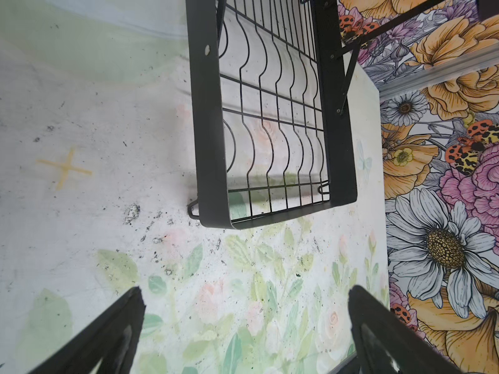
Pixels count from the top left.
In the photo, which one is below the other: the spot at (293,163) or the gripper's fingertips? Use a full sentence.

The gripper's fingertips appear below the spot at (293,163) in the photo.

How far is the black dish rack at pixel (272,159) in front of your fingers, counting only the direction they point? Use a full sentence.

The axial distance from the jaws to the black dish rack at pixel (272,159) is 24.1 cm.

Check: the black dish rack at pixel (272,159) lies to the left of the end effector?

Nope.

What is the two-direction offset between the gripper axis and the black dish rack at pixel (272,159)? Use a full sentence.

The alignment correction needed for the black dish rack at pixel (272,159) in the gripper's own frame is 4.2 cm right and 3.0 cm down.

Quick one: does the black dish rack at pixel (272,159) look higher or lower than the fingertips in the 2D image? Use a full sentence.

The black dish rack at pixel (272,159) is higher in the 2D image.

